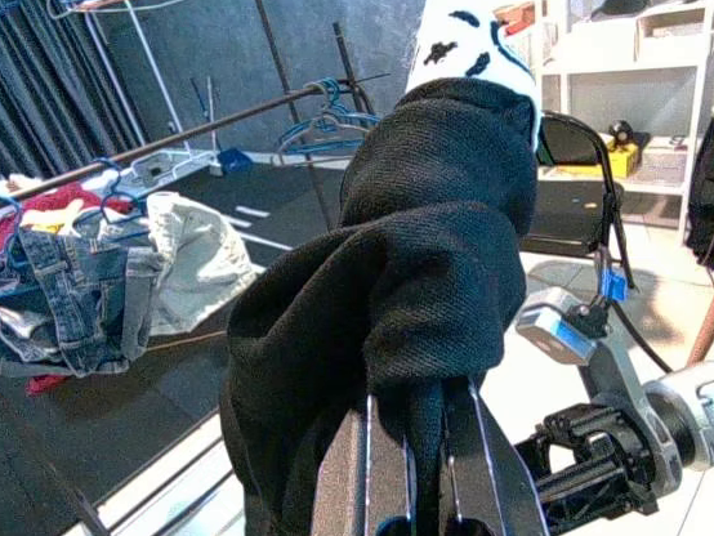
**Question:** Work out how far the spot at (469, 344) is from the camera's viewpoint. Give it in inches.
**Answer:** 3.1 inches

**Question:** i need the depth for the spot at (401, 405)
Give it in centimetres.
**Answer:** 7.7 centimetres

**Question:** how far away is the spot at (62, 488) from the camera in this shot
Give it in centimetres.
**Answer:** 98.5 centimetres

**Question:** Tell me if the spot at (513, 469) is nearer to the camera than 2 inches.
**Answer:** nope

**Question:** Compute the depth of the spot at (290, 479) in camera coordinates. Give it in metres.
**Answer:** 0.117 metres

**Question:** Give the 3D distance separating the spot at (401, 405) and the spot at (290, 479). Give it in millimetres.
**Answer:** 53 millimetres

